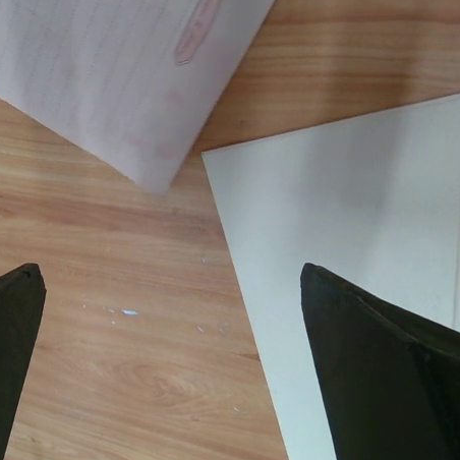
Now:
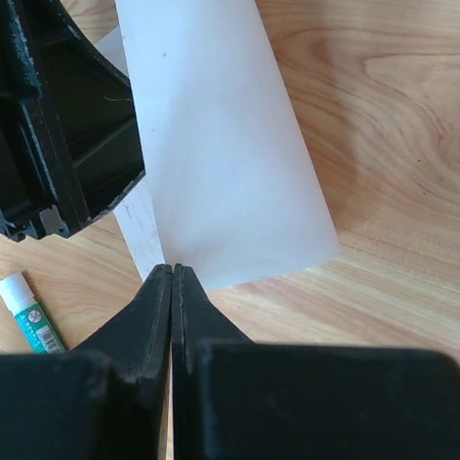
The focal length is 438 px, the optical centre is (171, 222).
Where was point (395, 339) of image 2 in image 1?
[126, 219]
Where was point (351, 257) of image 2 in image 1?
[66, 155]
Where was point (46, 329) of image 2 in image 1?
out of view
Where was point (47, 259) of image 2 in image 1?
out of view
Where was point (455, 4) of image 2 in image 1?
out of view
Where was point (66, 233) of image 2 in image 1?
moved
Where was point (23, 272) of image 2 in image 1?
out of view
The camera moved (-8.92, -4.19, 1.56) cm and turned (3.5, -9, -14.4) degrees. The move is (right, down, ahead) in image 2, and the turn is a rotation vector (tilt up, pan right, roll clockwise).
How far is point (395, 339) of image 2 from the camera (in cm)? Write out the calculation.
Same point in image 1: (126, 219)
Lens distortion: small
Without the rotation = (126, 219) rotated by (-3.5, 9, 14.4) degrees = (193, 243)
Parallax in x = 193 − 395 = -202 px
Pixels from centre = 193 − 171 = 22 px
Depth = (focal length × move right − pixels from centre × move ahead) ÷ parallax = (438 × (-8.92) − 22 × 1.56) ÷ (-202) = (-3906.96 − 34.32) ÷ (-202) = -3941.28 ÷ (-202) = 19.5 cm
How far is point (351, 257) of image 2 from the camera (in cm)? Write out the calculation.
Same point in image 1: (66, 155)
Lens distortion: small
Without the rotation = (66, 155) rotated by (-3.5, 9, 14.4) degrees = (152, 168)
Parallax in x = 152 − 351 = -199 px
Pixels from centre = 152 − 171 = -19 px
Depth = (focal length × move right − pixels from centre × move ahead) ÷ parallax = (438 × (-8.92) − (-19) × 1.56) ÷ (-199) = (-3906.96 − (-29.64)) ÷ (-199) = -3877.32 ÷ (-199) = 19.5 cm
